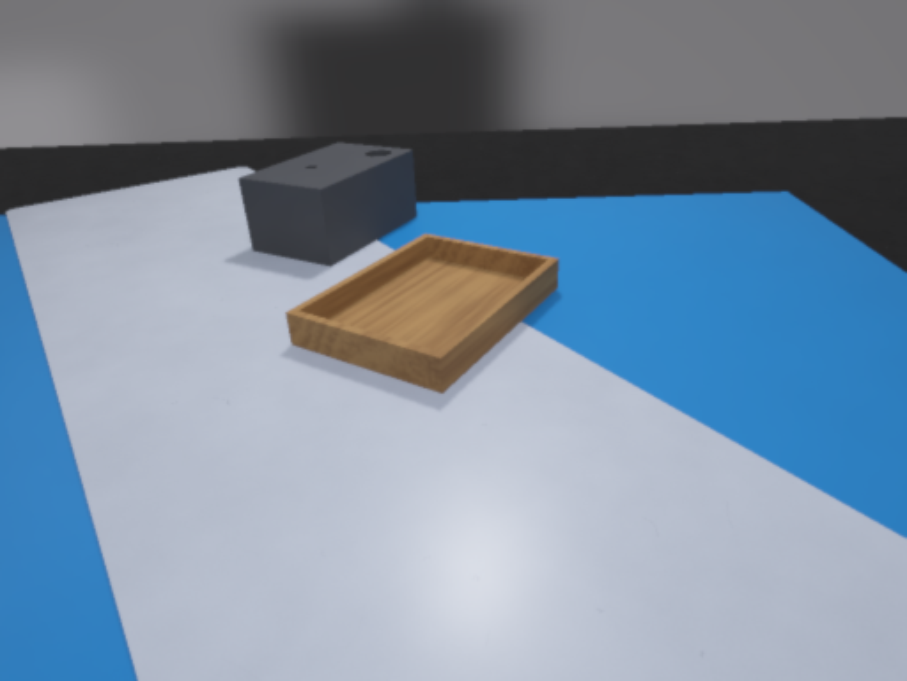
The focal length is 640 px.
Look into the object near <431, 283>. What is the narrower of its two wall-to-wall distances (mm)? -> 87 mm.
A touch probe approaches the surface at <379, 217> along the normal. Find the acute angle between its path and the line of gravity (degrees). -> 90 deg.
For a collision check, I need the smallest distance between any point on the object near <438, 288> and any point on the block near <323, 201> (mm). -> 52 mm.
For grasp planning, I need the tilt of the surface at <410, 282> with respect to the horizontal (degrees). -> 1 deg.
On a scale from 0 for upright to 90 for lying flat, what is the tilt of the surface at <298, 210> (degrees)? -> 0 deg.
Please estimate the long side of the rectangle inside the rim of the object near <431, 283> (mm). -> 120 mm.
